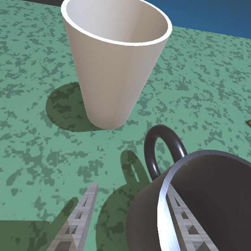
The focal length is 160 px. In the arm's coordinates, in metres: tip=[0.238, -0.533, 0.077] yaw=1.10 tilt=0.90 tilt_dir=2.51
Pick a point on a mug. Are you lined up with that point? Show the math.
Mug: pixel (201, 189)
Spot straight below the gripper: (118, 200)
Error right in the image ~ 0.066 m
Error up in the image ~ 0.005 m
Image right, in the arm's axes = (cos(yaw), sin(yaw)) = (cos(1.10), sin(1.10)) = (0.454, 0.891)
Image up, in the arm's axes = (-sin(yaw), cos(yaw)) = (-0.891, 0.454)
Move = error right * image right + error up * image up = 0.066 * (0.454, 0.891) + 0.005 * (-0.891, 0.454) = (0.026, 0.061) m
New position = tip + move = (0.238, -0.533) + (0.026, 0.061) = (0.264, -0.472) m
Length of the move = sqrt(0.026**2 + 0.061**2) = 0.066 m
Lined up (within 0.02 m)? 0.066 >= 0.02, so no
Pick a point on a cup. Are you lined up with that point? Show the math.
Cup: pixel (112, 61)
Spot straight below the gripper: (118, 200)
Error right in the image ~ -0.017 m
Error up in the image ~ 0.064 m
Image right, in the arm's axes = (cos(yaw), sin(yaw)) = (cos(1.10), sin(1.10)) = (0.454, 0.891)
Image up, in the arm's axes = (-sin(yaw), cos(yaw)) = (-0.891, 0.454)
Move = error right * image right + error up * image up = -0.017 * (0.454, 0.891) + 0.064 * (-0.891, 0.454) = (-0.065, 0.014) m
New position = tip + move = (0.238, -0.533) + (-0.065, 0.014) = (0.173, -0.519) m
Length of the move = sqrt((-0.065)**2 + 0.014**2) = 0.066 m
Lined up (within 0.02 m)? 0.066 >= 0.02, so no
